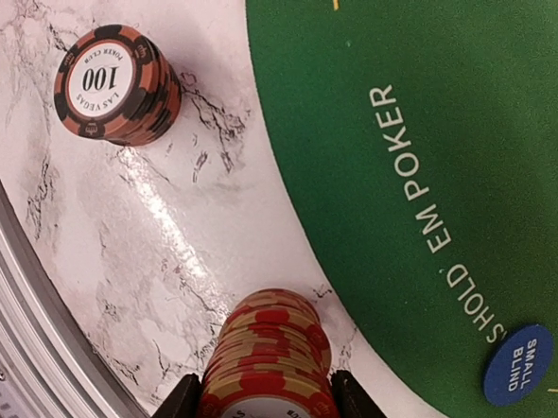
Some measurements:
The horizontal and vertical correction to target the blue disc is 131 mm to the right and 32 mm down.
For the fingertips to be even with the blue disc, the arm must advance 15 mm.
